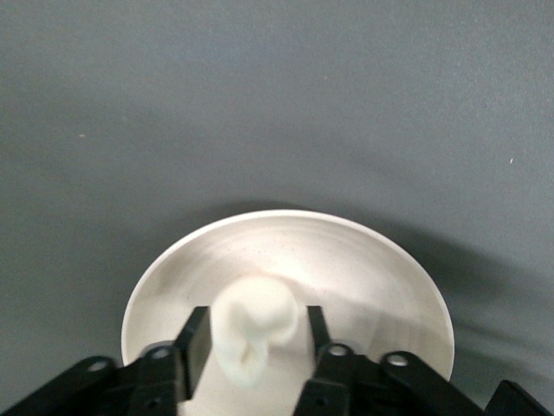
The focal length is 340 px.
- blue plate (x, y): not found
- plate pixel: (346, 260)
